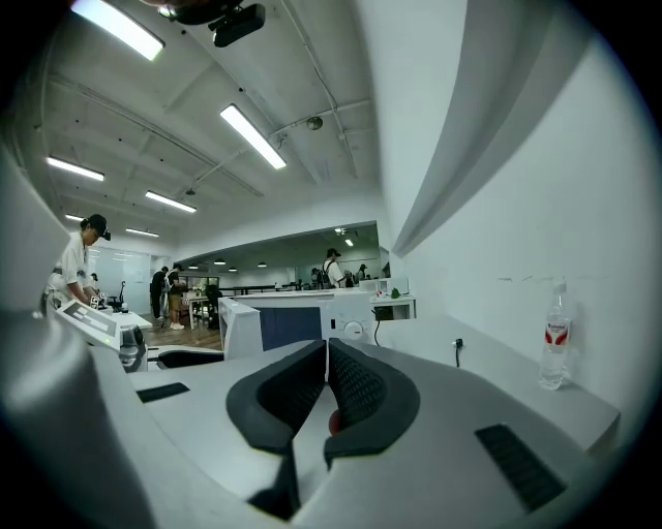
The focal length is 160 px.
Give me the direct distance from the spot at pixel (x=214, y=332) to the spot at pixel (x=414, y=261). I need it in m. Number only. 3.89
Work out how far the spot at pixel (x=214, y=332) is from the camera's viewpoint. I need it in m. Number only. 2.72
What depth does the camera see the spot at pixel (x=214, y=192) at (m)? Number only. 3.34
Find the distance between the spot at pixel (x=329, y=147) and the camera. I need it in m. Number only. 2.23
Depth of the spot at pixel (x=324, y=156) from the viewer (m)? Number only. 2.45
